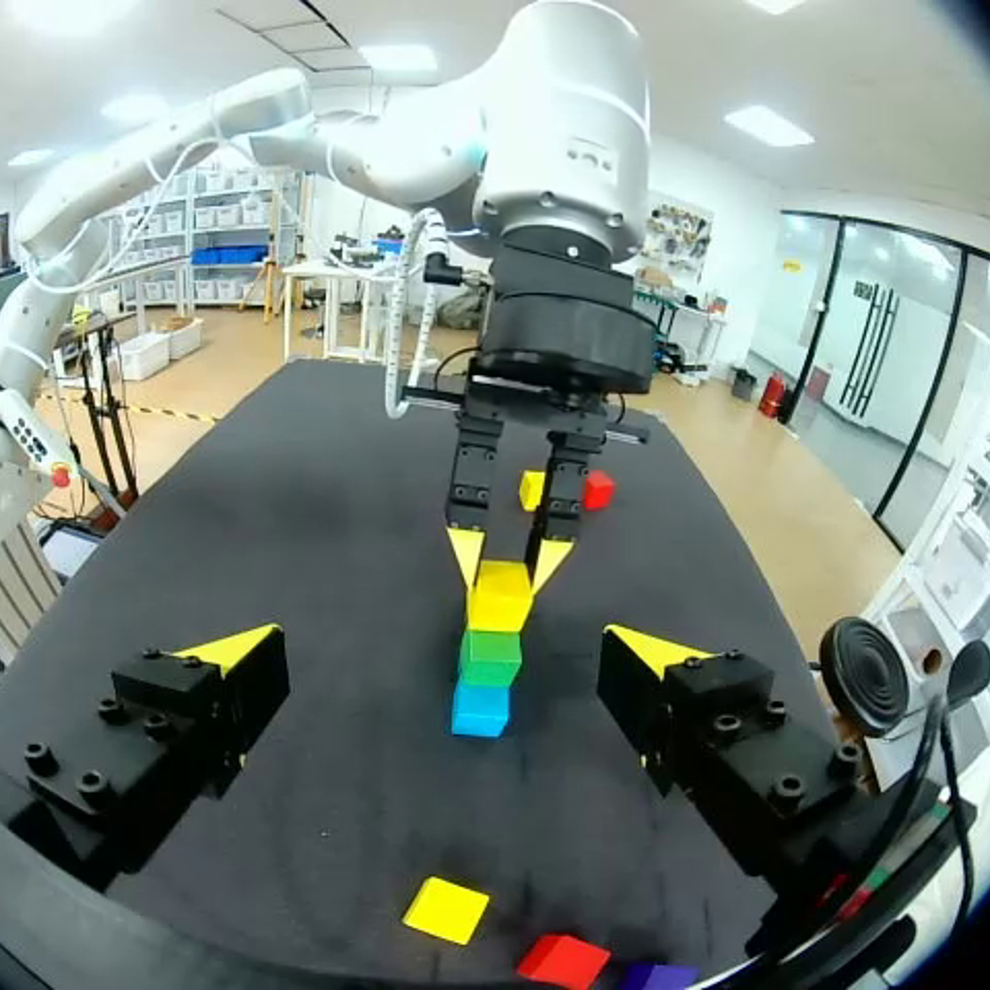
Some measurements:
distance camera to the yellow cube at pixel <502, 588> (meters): 0.235
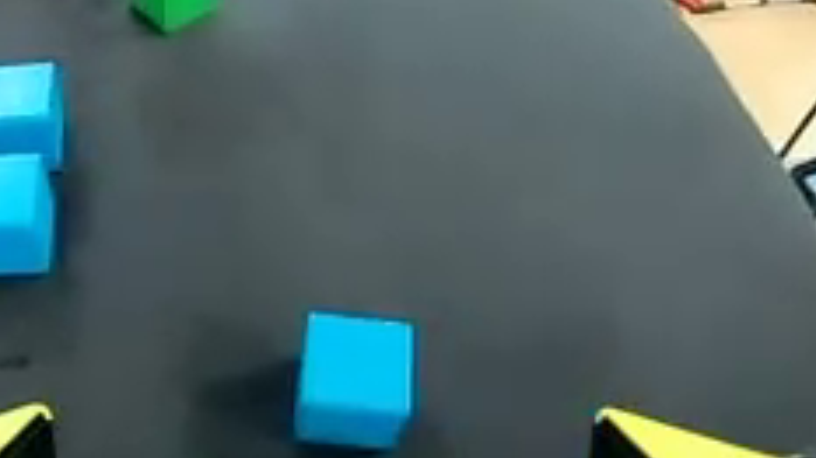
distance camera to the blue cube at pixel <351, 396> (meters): 0.194
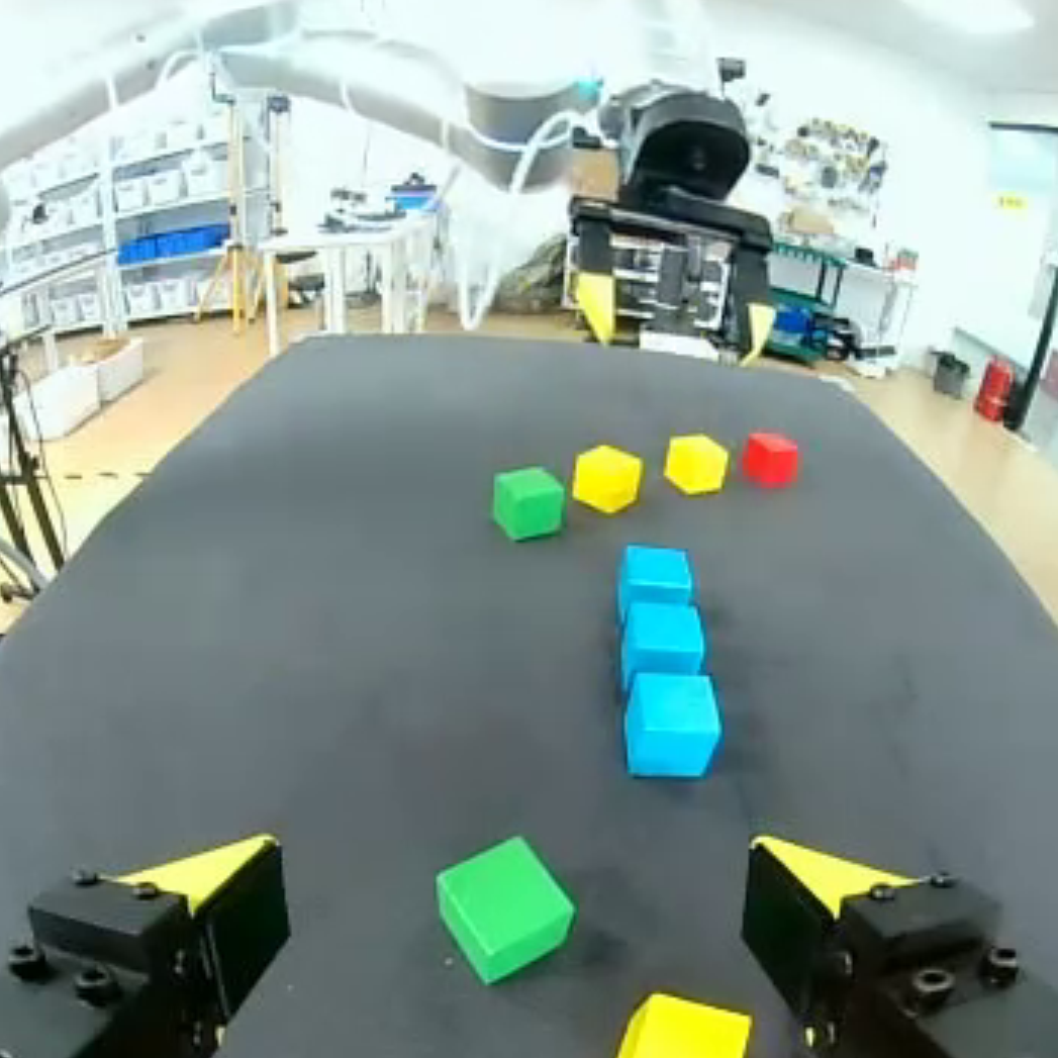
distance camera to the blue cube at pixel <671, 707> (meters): 0.236
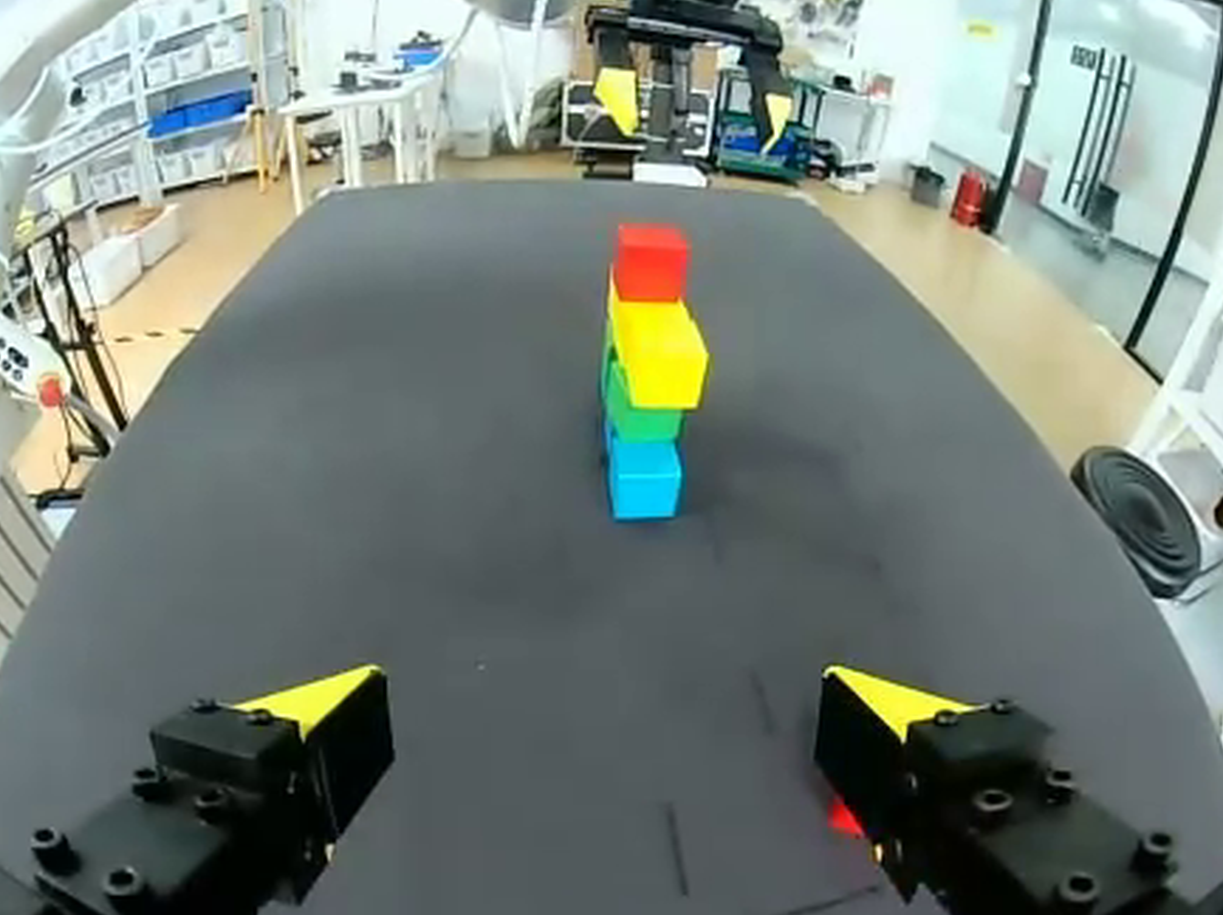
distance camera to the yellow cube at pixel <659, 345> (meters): 0.252
